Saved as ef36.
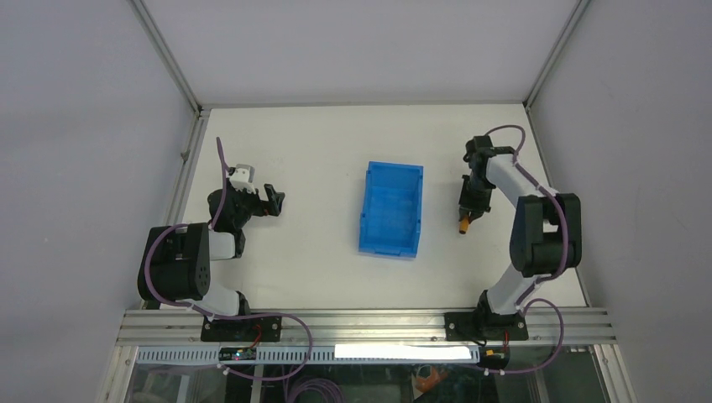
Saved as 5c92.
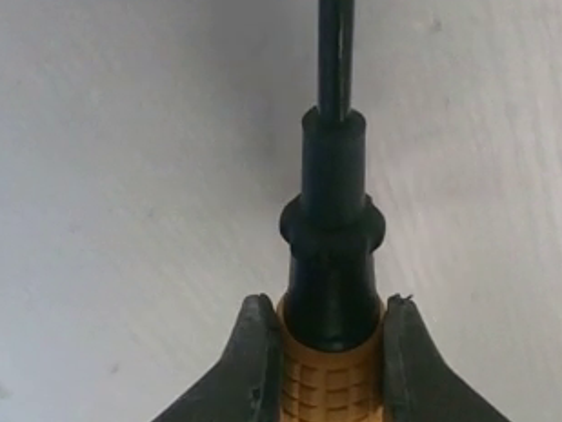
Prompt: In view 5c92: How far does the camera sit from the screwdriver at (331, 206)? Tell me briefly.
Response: 0.123 m from the camera.

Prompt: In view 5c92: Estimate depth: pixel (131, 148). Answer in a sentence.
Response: The depth is 0.172 m.

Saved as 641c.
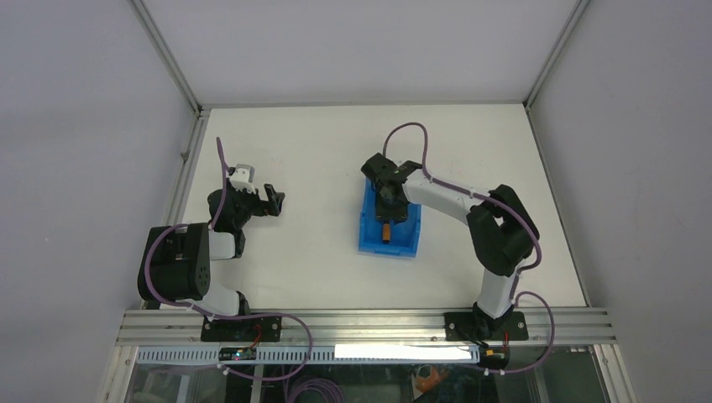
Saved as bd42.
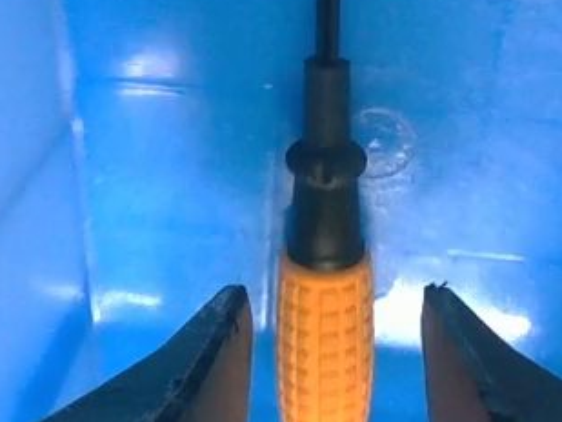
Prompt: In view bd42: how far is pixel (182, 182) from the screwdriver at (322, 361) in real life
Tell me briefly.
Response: Just about 0.049 m.

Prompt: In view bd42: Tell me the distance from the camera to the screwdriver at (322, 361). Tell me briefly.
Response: Roughly 0.167 m.

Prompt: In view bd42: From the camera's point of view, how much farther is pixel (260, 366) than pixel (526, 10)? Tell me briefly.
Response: 0.052 m more distance.

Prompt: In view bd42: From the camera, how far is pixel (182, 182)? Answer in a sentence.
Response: The depth is 0.173 m.

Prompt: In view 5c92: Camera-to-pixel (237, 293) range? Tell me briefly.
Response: Roughly 0.204 m from the viewpoint.

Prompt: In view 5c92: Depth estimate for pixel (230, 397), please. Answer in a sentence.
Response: The camera is 0.094 m from pixel (230, 397).

